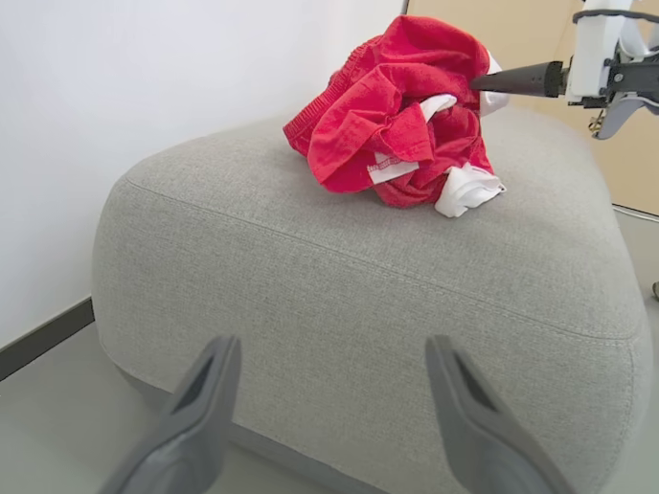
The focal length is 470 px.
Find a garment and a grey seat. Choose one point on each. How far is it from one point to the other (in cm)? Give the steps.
Garment: pixel (383, 134), depth ≈ 37.6 cm
Grey seat: pixel (272, 260), depth ≈ 39.3 cm
Difference in the image plane ≈ 13.6 cm
Depth difference = 39.3 − 37.6 = 1.7 cm
Straight-line distance = √(difference in the image plane² + depth difference²) = √(13.6² + 1.7²) = 13.7 cm
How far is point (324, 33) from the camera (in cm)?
116.1
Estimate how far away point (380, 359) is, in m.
0.38
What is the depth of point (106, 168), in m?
0.67
